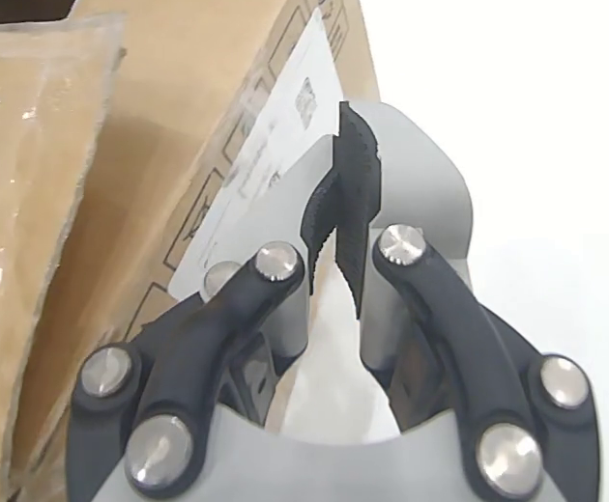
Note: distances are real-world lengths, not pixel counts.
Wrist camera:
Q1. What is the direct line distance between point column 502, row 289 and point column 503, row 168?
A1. Approx. 7.9 centimetres

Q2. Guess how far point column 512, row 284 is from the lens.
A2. Approx. 26.4 centimetres

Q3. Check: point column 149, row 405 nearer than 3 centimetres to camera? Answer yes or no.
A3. No

